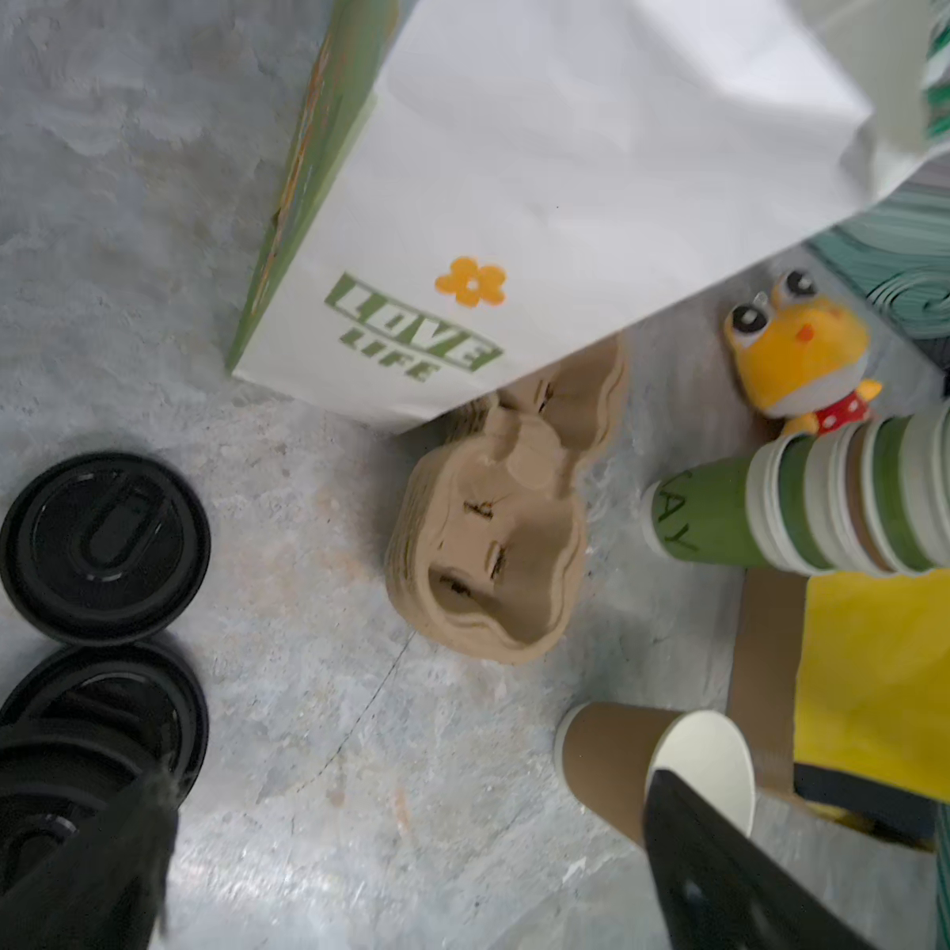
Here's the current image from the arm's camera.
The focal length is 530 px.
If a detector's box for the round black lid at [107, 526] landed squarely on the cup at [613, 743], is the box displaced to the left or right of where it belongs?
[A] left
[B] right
B

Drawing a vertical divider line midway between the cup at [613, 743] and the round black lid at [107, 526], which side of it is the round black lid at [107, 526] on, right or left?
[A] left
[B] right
A

